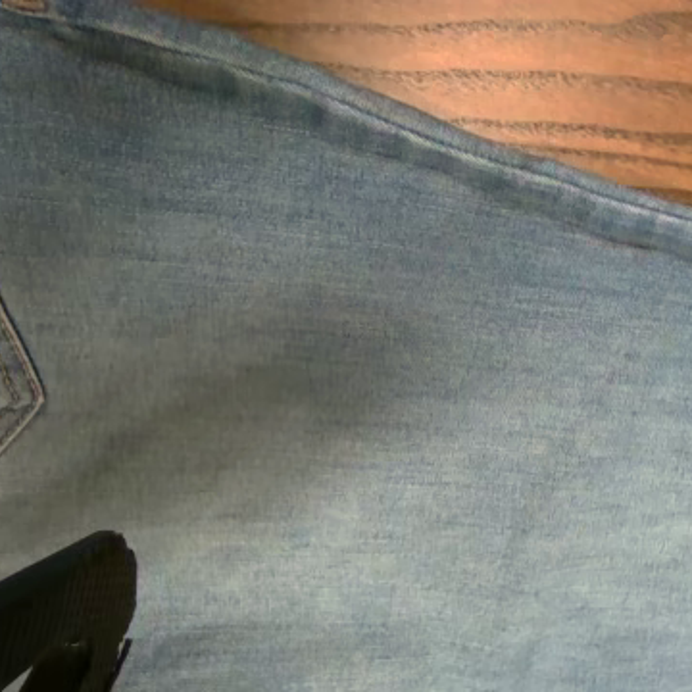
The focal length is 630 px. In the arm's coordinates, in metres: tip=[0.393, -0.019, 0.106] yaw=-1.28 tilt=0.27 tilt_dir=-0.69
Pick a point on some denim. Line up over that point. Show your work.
Denim: at (435, 387)
Where the gripper would land: (353, 346)
Gap right in the picture ≈ 0.027 m
Gap up in the picture ≈ -0.017 m
Picture right, in the arm's axes = (cos(yaw), sin(yaw)) = (cos(-1.28), sin(-1.28)) = (0.287, -0.958)
Picture up, in the arm's axes = (-sin(yaw), cos(yaw)) = (0.958, 0.287)
Move = gap right · picture right + gap up · picture up = 0.027 · (0.287, -0.958) + (-0.017) · (0.958, 0.287) = (-0.009, -0.031) m
Goal = tip + move = (0.393, -0.019) + (-0.009, -0.031) = (0.384, -0.050) m
Length of the move = √((-0.009)² + (-0.031)²) = 0.032 m
Lined up before moving (within 0.02 m)? 0.032 ≥ 0.02, so no
